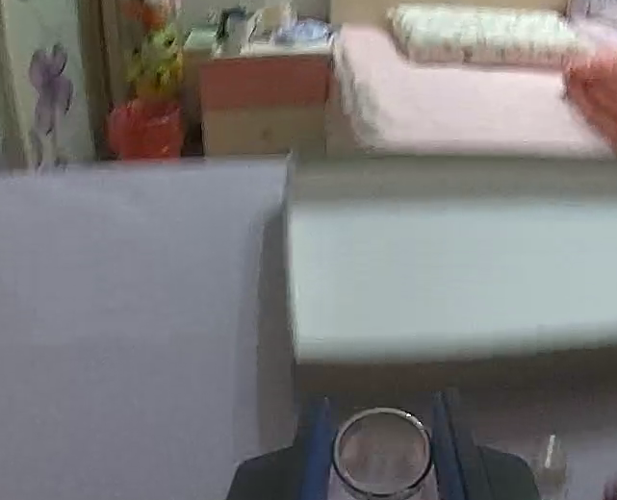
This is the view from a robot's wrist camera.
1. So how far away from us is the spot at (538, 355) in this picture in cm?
Approximately 23.7 centimetres.
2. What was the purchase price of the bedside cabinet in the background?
The purchase price of the cabinet cannot be determined from the photo.
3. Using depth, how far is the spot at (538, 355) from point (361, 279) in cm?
roughly 12.0 centimetres
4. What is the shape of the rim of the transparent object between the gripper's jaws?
Round.
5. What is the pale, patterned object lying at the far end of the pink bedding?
A pillow.
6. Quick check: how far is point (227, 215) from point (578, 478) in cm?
About 27.3 centimetres.
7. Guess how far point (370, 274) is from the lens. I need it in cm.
Its depth is about 33.6 centimetres.
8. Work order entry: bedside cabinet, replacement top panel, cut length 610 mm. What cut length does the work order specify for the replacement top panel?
The work order specifies a cut length of 610 mm.
